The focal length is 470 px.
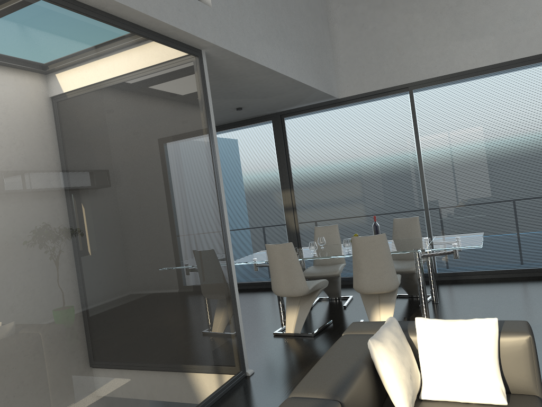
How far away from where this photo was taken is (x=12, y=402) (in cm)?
208

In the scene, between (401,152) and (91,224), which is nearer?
(91,224)

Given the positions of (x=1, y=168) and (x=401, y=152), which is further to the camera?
(x=401, y=152)

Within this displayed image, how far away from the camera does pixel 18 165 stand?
224 cm

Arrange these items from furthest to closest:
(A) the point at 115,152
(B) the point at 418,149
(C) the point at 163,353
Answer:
1. (B) the point at 418,149
2. (C) the point at 163,353
3. (A) the point at 115,152

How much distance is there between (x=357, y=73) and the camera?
664 centimetres

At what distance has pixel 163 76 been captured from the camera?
3.35 metres

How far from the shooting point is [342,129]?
6.78 meters

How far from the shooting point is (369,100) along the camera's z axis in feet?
21.7

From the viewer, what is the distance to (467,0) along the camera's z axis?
597 cm

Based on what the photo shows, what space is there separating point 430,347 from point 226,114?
5185 mm

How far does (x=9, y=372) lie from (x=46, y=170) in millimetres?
961

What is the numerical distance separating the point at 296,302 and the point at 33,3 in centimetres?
363

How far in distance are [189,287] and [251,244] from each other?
4233 millimetres

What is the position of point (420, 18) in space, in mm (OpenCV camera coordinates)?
(1983, -2447, 6226)

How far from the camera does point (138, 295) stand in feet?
9.40

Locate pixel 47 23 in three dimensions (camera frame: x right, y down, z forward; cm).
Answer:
(-118, -95, 249)

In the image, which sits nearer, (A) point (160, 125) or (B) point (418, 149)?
(A) point (160, 125)

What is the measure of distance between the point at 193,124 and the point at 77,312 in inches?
67.4

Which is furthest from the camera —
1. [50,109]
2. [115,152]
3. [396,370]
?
[115,152]

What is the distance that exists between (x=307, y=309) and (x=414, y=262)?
137cm

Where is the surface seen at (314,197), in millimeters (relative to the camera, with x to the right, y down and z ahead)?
(658, -84, 7071)

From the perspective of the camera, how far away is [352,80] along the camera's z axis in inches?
263
